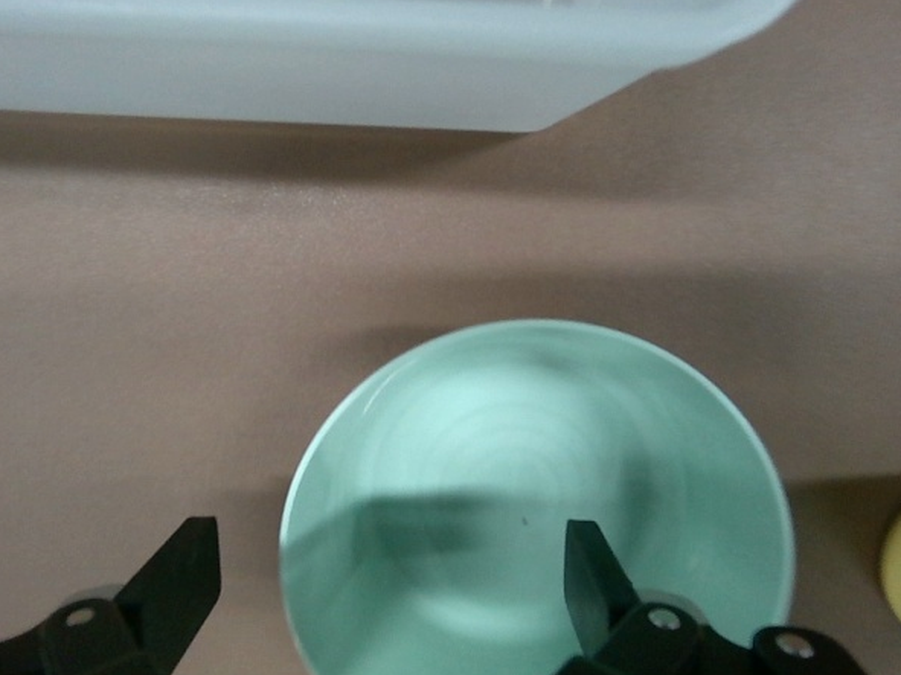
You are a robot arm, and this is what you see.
- tool-frame move to the bowl seen at column 435, row 492: Right by 12 mm, up by 13 mm, forward by 15 mm
